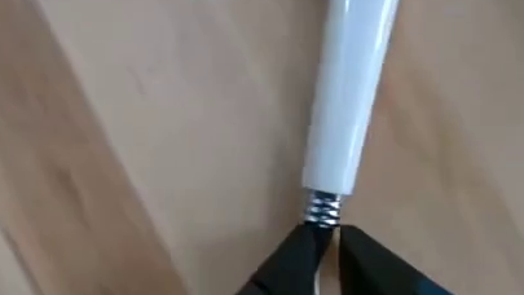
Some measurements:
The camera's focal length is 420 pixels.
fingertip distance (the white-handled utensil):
1.9 inches
